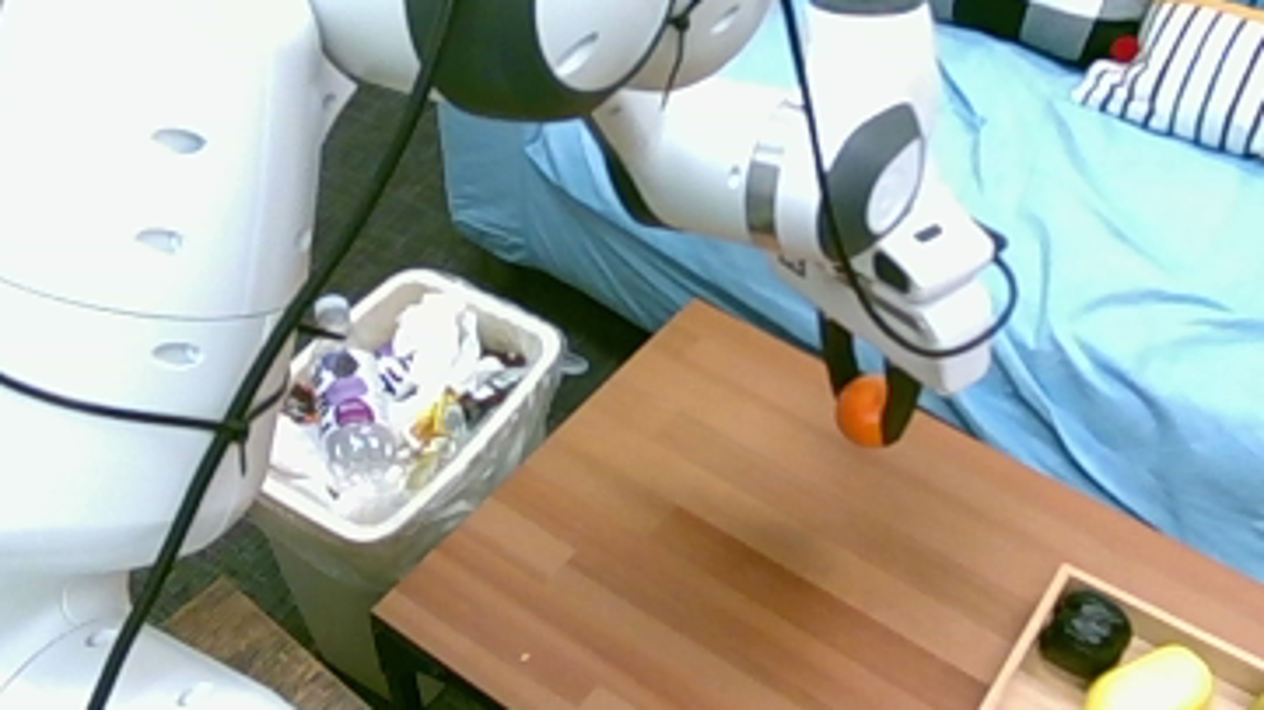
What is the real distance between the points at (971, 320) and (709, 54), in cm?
35.7
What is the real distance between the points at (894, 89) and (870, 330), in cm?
21.0
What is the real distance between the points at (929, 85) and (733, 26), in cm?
28.9
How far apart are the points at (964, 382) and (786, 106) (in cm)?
23.0
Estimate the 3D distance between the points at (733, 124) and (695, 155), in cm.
2.8
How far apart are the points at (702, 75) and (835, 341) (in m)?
0.445
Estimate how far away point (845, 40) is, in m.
0.785
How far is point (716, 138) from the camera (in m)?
0.787
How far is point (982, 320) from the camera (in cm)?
87.0
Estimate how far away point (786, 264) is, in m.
1.012
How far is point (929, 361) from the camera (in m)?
0.899
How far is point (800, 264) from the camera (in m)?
0.994
